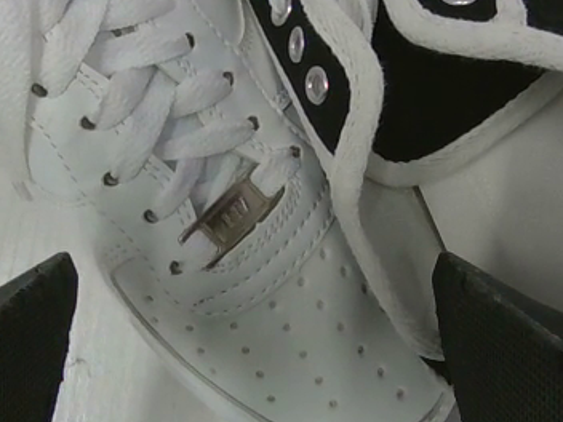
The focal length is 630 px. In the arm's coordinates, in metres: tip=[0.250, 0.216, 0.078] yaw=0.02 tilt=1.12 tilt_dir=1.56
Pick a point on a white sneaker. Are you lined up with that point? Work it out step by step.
White sneaker: at (72, 27)
Spot straight below the gripper: (250, 272)
Error right in the picture ≈ -0.039 m
Error up in the picture ≈ 0.050 m
Picture right, in the arm's axes = (cos(yaw), sin(yaw)) = (cos(0.02), sin(0.02)) = (1.000, 0.020)
Picture up, in the arm's axes = (-sin(yaw), cos(yaw)) = (-0.020, 1.000)
Move = error right × picture right + error up × picture up = -0.039 × (1.000, 0.020) + 0.050 × (-0.020, 1.000) = (-0.040, 0.049) m
Target = tip + move = (0.250, 0.216) + (-0.040, 0.049) = (0.210, 0.265) m
Distance to move = √((-0.040)² + 0.049²) = 0.063 m
Lined up (within 0.02 m)? 0.063 ≥ 0.02, so no
